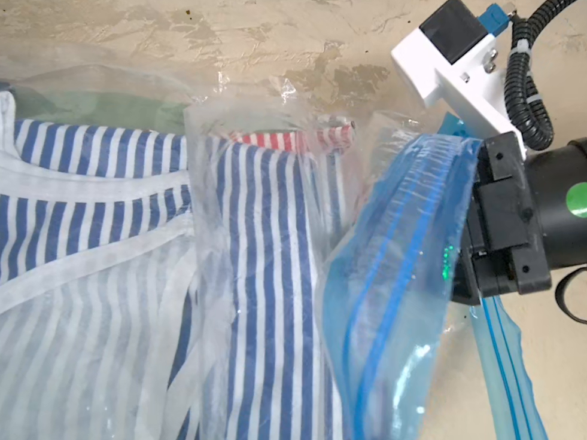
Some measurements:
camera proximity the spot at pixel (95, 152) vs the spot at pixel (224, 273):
the spot at pixel (224, 273)
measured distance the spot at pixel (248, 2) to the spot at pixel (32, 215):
29 centimeters
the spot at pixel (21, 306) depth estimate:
23 centimeters
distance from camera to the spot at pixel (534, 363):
25 centimeters
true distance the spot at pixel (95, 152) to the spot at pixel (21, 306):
9 centimeters
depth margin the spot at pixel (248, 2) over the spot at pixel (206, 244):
18 centimeters
